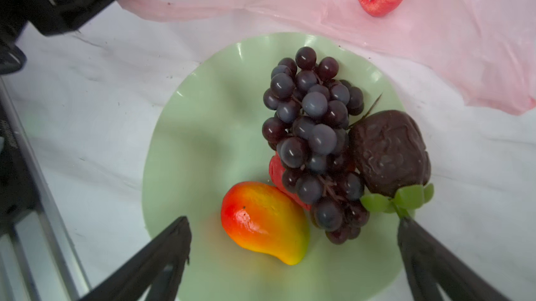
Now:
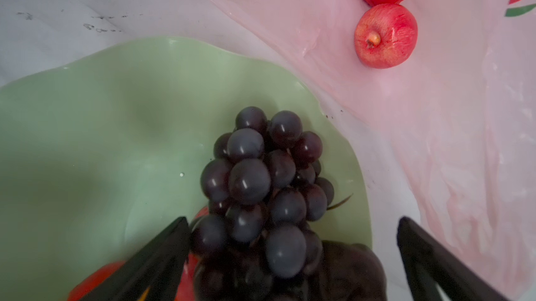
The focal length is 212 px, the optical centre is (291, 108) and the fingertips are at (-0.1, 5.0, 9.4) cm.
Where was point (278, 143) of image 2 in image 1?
[302, 66]
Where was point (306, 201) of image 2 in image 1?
[329, 89]
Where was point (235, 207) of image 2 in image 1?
[280, 103]
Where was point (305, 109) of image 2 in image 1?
[324, 49]
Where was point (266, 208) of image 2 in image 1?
[299, 101]
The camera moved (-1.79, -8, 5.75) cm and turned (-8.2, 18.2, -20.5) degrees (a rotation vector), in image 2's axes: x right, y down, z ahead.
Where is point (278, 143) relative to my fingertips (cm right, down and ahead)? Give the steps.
Same point in image 1: (302, 66)
Lens distortion: small
Without the rotation = (302, 66) rotated by (8.2, -18.2, 20.5) degrees = (255, 27)
Parallax in y = 27 - 143 = -116 px
Pixels from centre = 27 - 108 = -81 px
Depth = (focal length * move down - pixels from centre * move ahead) / parallax = (212 * (-8) - (-81) * 5.75) / (-116) = (-1696 - (-465.75)) / (-116) = -1230.25 / (-116) = 10.6 cm
Right of the camera ≈ -0.7 cm
Down from the camera ≈ 1.6 cm
From the fingertips = (right, down, depth) - fingertips = (-0.7, 1.6, 10.6) - (-0.1, 5.0, 9.4) = (-0.6, -3.4, 1.2) cm
Between the fingers? no
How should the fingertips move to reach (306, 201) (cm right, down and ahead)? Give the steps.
Same point in image 1: (329, 89)
Lens distortion: small
Without the rotation = (329, 89) rotated by (8.2, -18.2, 20.5) degrees = (272, 61)
Parallax in y = 61 - 201 = -140 px
Pixels from centre = 61 - 108 = -47 px
Depth = (focal length * move down - pixels from centre * move ahead) / parallax = (212 * (-8) - (-47) * 5.75) / (-140) = (-1696 - (-270.25)) / (-140) = -1425.75 / (-140) = 10.2 cm
Right of the camera ≈ 0.7 cm
Down from the camera ≈ 4.2 cm
From the fingertips = (right, down, depth) - fingertips = (0.7, 4.2, 10.2) - (-0.1, 5.0, 9.4) = (0.8, -0.8, 0.8) cm
Between the fingers? maybe
